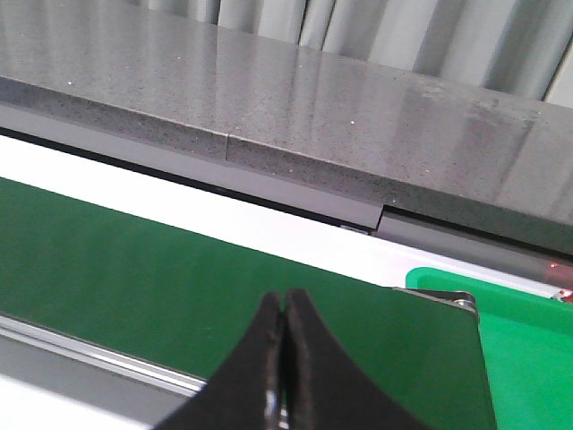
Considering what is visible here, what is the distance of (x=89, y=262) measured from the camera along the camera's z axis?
14.20 inches

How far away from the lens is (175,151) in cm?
58.1

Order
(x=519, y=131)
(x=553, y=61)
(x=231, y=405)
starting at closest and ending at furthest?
1. (x=231, y=405)
2. (x=519, y=131)
3. (x=553, y=61)

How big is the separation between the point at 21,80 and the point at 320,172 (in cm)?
41.6

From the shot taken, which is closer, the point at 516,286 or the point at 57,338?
the point at 57,338

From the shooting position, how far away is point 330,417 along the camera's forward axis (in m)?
0.063

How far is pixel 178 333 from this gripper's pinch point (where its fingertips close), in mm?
224

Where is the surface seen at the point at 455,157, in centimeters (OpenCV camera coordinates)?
(22.8, -6.7, 60.7)

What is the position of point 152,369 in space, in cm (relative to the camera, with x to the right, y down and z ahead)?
(-9.2, 10.9, 29.5)

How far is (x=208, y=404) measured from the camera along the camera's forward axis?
66 mm

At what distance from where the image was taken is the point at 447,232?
55.2 centimetres

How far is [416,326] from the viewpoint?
0.361 m

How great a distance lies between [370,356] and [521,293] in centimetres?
24.2

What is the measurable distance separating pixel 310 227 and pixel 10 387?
349 mm

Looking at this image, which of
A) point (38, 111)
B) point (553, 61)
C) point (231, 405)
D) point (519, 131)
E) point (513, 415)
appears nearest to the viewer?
point (231, 405)

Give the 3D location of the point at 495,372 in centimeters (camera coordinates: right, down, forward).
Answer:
(19.4, 15.7, 41.7)

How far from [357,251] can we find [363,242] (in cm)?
2.2

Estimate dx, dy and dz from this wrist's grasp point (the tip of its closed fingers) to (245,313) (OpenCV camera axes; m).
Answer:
(-0.035, 0.052, 0.227)

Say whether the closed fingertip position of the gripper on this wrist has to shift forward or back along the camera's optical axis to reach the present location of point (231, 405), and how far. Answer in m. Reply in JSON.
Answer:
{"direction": "back", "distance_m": 0.051}

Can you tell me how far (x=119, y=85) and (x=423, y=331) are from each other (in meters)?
0.515

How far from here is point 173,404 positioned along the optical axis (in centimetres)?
33.8

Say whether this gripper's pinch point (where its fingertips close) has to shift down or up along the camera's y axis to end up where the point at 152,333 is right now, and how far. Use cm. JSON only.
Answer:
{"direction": "down", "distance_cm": 5.9}

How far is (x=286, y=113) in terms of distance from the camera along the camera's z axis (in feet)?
2.104

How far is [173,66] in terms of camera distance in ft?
2.367

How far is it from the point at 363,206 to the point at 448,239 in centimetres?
11.4

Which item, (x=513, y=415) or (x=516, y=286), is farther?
(x=516, y=286)
